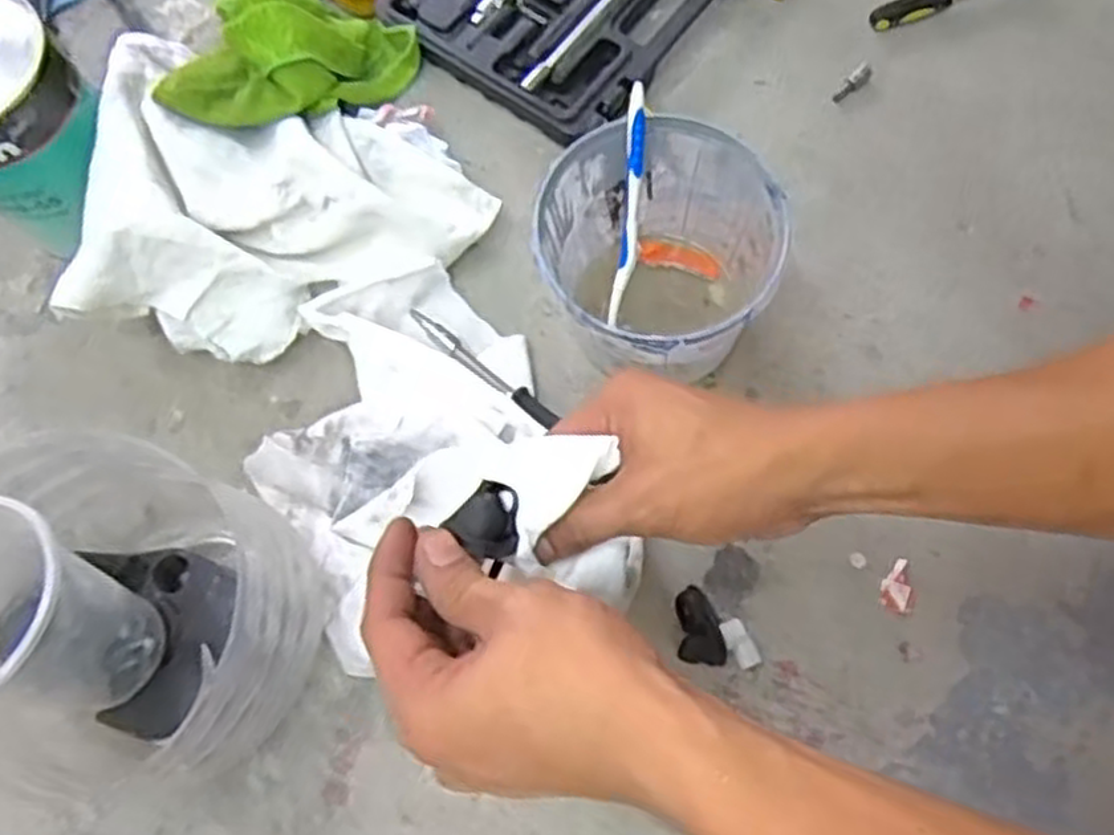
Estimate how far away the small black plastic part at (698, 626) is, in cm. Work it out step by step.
Endpoints: (698, 587), (703, 666)
Physical span: about 4.6 cm
Span in pixels = sqrt((703 - 698)^2 + (666 - 587)^2) = 79 px
Focal length: about 920 px
Distance from the camera = focal length * physical span / span in pixels = 920 * 4.6 / 79 = 53.6 cm
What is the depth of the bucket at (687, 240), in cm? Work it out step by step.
Endpoints: (673, 115), (675, 379)
Physical span: about 16.0 cm
Span in pixels = sqrt((675 - 673)^2 + (379 - 115)^2) = 264 px
Distance from the camera = focal length * physical span / span in pixels = 920 * 16.0 / 264 = 55.8 cm
